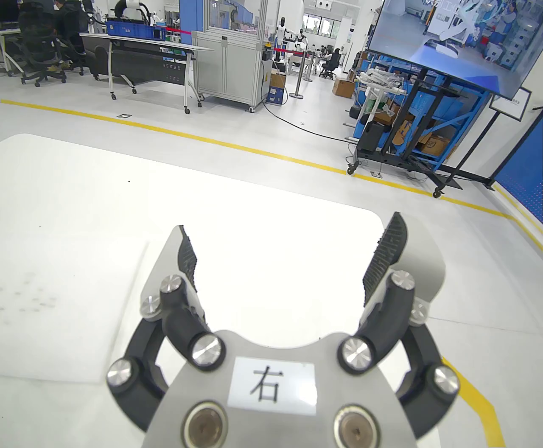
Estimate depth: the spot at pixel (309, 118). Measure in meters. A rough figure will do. 3.06
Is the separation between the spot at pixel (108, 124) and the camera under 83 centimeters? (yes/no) No
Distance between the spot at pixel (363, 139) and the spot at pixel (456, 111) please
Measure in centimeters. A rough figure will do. 111
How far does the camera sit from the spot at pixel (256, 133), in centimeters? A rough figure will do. 237
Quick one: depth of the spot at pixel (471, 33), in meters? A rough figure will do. 1.35
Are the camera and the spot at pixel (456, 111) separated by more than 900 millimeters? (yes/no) Yes
